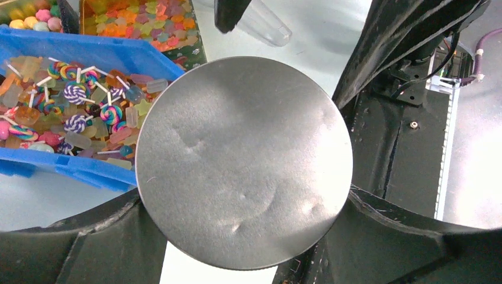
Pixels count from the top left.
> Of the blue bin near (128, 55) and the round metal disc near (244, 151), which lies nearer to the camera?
The round metal disc
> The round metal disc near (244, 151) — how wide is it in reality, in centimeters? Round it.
Approximately 8 cm
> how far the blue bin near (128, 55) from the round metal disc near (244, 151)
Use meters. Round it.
Approximately 0.26 m
